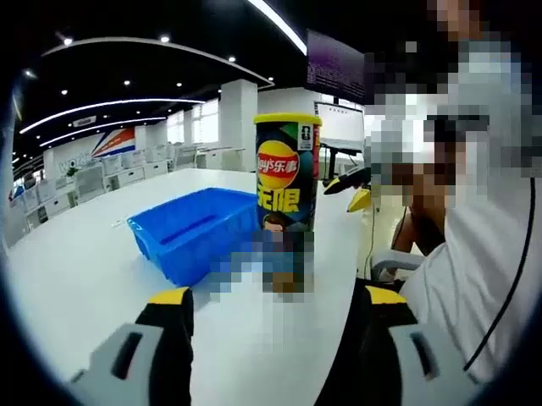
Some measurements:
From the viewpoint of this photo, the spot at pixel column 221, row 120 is 165.6 inches away.
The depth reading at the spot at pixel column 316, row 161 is 6.4 inches.
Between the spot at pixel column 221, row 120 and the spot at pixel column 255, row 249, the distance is 187.8 inches.
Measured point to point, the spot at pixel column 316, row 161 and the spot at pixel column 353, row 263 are 7.6 inches apart.
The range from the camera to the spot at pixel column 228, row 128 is 164.6 inches.
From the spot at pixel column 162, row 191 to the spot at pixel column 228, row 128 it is 161.7 inches.
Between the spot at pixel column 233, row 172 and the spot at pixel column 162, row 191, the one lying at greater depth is the spot at pixel column 233, row 172.
